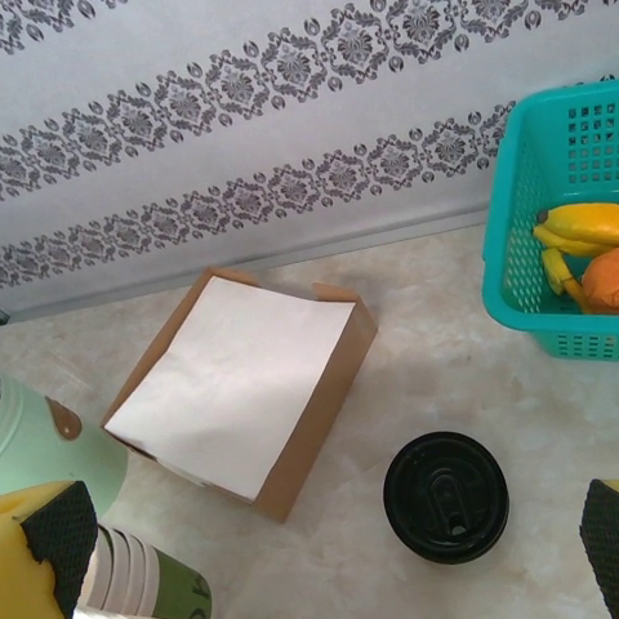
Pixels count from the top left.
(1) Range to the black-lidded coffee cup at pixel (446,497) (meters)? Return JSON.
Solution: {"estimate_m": 0.377}
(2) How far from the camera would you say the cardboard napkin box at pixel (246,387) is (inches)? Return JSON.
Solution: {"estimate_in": 18.9}
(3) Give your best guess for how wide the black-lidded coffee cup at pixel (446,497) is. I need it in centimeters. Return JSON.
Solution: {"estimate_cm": 9.0}
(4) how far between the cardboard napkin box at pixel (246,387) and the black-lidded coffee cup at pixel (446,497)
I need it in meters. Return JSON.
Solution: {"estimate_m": 0.207}
